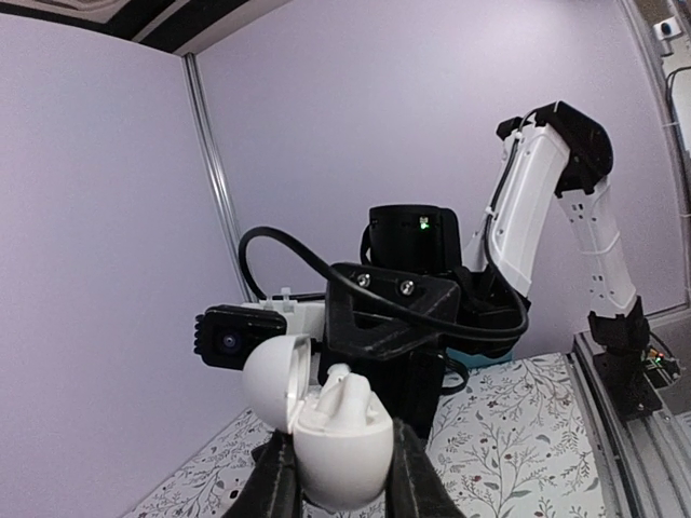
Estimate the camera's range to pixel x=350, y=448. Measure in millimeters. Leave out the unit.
70

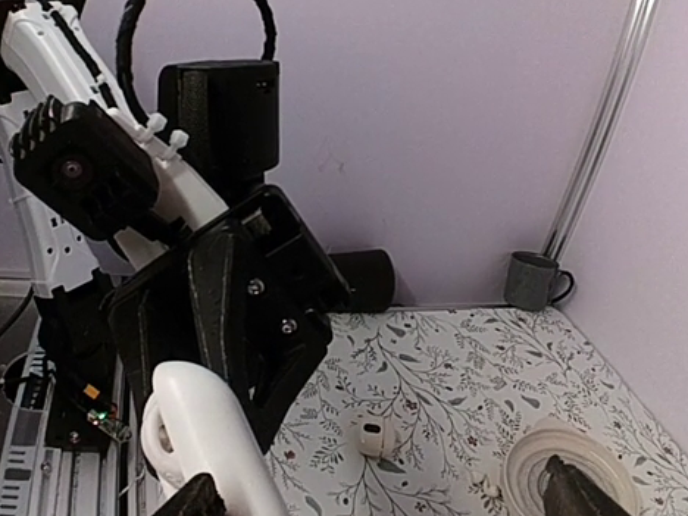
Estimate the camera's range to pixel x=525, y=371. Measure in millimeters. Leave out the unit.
713

